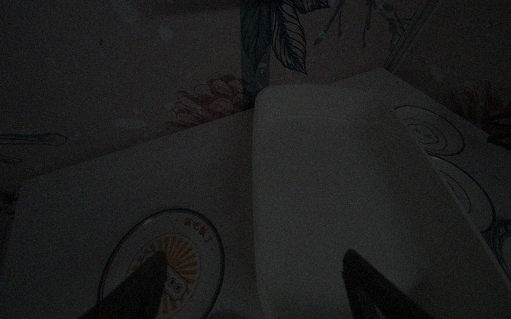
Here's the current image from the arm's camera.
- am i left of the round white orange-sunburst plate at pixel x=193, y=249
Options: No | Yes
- No
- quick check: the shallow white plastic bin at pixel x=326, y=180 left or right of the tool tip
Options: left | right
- right
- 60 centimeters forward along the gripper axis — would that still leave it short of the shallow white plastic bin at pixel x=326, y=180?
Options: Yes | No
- No
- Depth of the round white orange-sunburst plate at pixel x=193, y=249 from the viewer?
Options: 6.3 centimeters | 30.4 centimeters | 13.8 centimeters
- 30.4 centimeters
